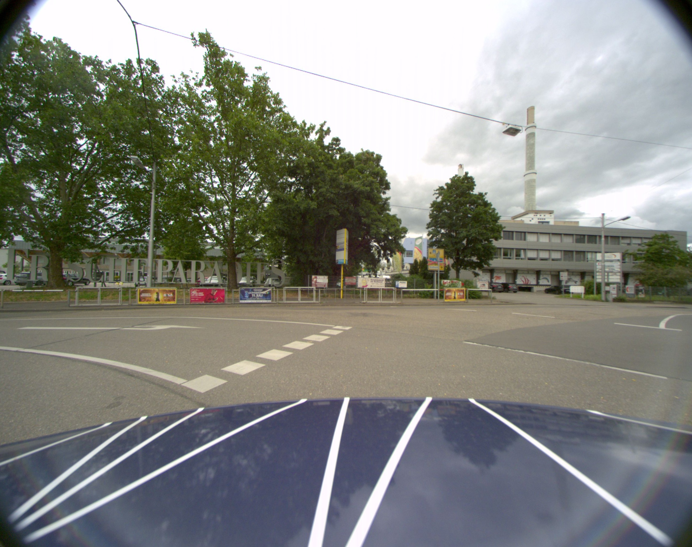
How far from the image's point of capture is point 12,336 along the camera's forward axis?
6.50m

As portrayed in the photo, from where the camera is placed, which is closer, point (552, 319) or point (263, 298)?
point (552, 319)

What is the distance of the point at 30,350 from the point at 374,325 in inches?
334

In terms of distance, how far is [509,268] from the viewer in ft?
149

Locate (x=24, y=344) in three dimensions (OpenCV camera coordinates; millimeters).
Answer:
(-7578, 1605, 5700)

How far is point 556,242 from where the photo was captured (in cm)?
4486

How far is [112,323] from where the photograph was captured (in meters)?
8.50

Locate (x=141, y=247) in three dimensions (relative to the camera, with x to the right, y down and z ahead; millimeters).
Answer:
(-20296, -2846, 23972)

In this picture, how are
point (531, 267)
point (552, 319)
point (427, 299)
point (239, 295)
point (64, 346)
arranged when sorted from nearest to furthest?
point (64, 346) < point (552, 319) < point (239, 295) < point (427, 299) < point (531, 267)

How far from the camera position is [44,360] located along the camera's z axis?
15.3 feet

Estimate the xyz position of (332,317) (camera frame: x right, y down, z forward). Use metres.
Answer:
(-0.61, 1.71, 10.04)

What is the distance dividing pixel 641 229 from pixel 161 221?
7832cm

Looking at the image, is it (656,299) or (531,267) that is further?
(531,267)

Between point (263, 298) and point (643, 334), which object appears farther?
point (263, 298)

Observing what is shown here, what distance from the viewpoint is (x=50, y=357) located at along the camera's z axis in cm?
485

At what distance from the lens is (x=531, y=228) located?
4414 centimetres

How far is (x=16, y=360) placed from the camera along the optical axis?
4.71 meters

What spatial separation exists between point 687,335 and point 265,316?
14908 mm

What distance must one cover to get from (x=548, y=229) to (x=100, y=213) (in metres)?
61.1

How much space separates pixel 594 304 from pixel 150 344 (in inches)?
1288

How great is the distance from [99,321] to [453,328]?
1272cm

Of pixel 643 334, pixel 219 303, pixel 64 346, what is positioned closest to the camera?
pixel 64 346

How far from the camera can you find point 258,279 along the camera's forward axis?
2204cm
